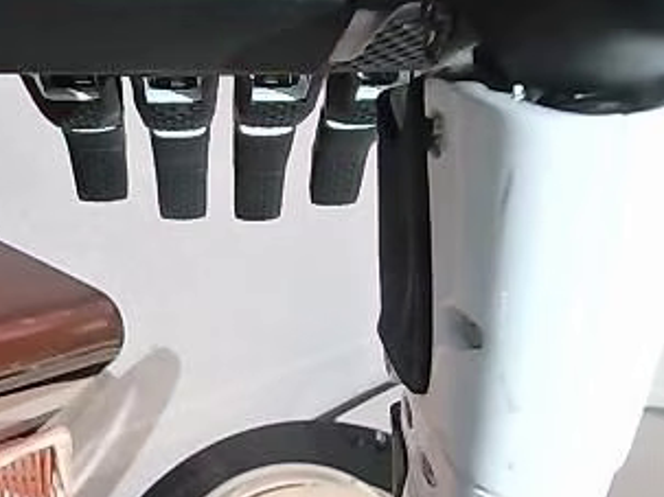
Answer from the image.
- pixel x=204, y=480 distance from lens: 651 mm
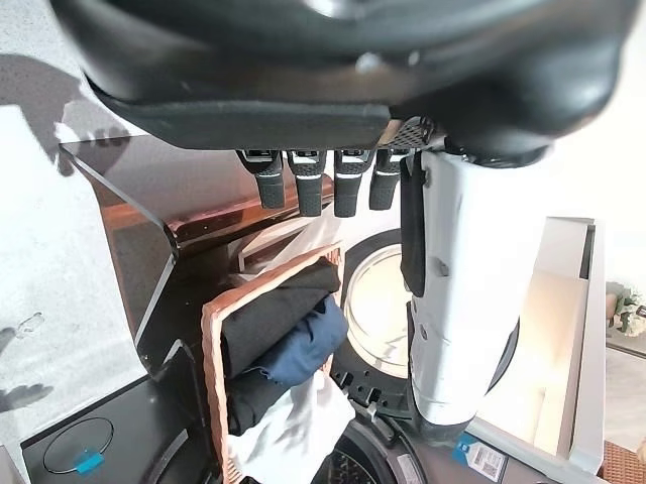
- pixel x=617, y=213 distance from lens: 1418 mm
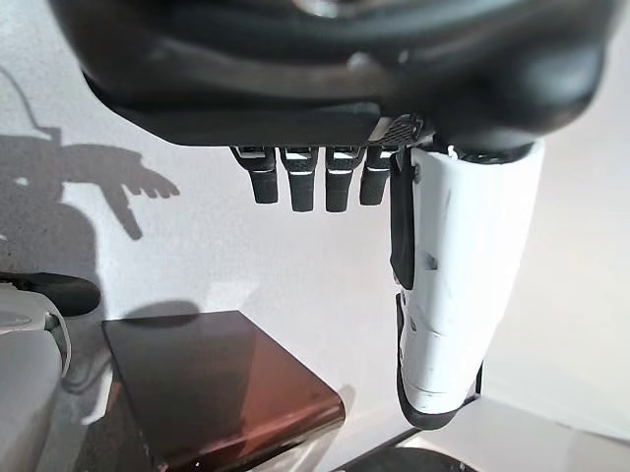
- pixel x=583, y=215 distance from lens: 1307 mm
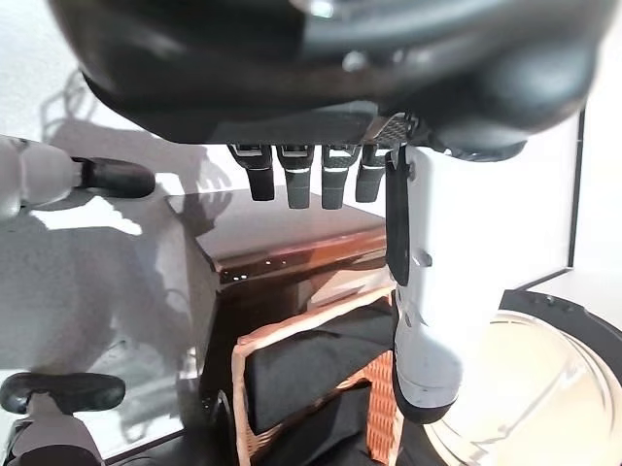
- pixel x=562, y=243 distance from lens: 1543 mm
